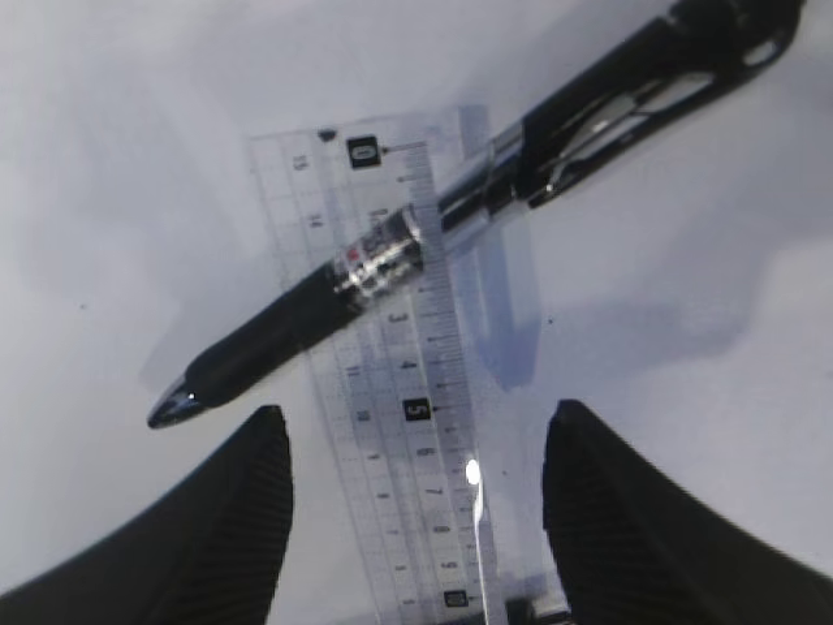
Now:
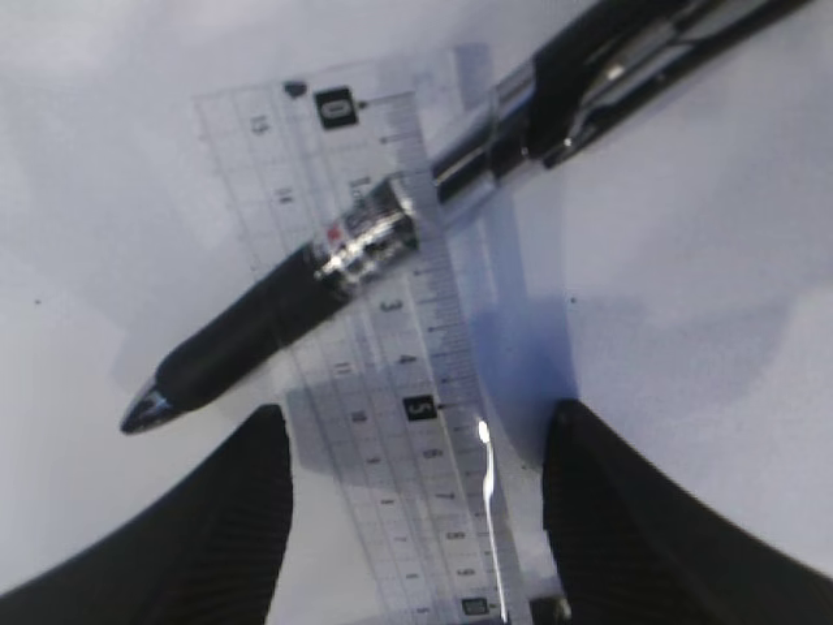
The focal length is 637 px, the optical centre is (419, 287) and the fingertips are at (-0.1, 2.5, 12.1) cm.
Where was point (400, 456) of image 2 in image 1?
[397, 453]
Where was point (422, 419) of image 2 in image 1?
[419, 420]
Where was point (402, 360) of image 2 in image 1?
[404, 365]
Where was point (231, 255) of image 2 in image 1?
[264, 269]
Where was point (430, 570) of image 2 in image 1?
[417, 562]
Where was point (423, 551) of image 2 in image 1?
[412, 543]
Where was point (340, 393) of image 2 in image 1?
[348, 394]
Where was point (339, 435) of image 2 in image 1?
[344, 433]
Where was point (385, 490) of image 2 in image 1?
[382, 485]
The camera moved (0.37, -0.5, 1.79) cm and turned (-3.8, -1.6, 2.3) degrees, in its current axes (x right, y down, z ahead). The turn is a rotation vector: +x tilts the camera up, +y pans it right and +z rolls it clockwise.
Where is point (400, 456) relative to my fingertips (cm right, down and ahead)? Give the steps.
In image 1: (397, 453)
Lens distortion: small
Without the rotation = (397, 453) rotated by (3.8, 1.6, -2.3) degrees = (421, 409)
Shift in y = 409 - 456 = -47 px
Pixels from centre = 409 - 287 = 122 px
Depth = (focal length · move down - pixels from centre · move ahead) / shift = (637 · (-0.5) - 122 · 1.79) / (-47) = (-318.5 - 218.38) / (-47) = -536.88 / (-47) = 11.4 cm
Right of the camera = (x - centre x) · depth / focal length = (400 - 419) · 11.4 / 637 = -0.3 cm
Down from the camera = (y - centre y) · depth / focal length = (456 - 287) · 11.4 / 637 = 3.0 cm
Offset = (right, down, depth) - fingertips = (-0.3, 3.0, 11.4) - (-0.1, 2.5, 12.1) = (-0.2, 0.5, -0.7) cm
Would the fingertips close on that exact spot? yes
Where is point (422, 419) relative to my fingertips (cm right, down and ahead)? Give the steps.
In image 1: (419, 420)
Lens distortion: small
Without the rotation = (419, 420) rotated by (3.8, 1.6, -2.3) degrees = (441, 376)
Shift in y = 376 - 419 = -43 px
Pixels from centre = 376 - 287 = 89 px
Depth = (focal length · move down - pixels from centre · move ahead) / shift = (637 · (-0.5) - 89 · 1.79) / (-43) = (-318.5 - 159.31) / (-43) = -477.81 / (-43) = 11.1 cm
Right of the camera = (x - centre x) · depth / focal length = (422 - 419) · 11.1 / 637 = 0.1 cm
Down from the camera = (y - centre y) · depth / focal length = (419 - 287) · 11.1 / 637 = 2.3 cm
Offset = (right, down, depth) - fingertips = (0.1, 2.3, 11.1) - (-0.1, 2.5, 12.1) = (0.2, -0.2, -1.0) cm
Would the fingertips close on that exact spot? yes
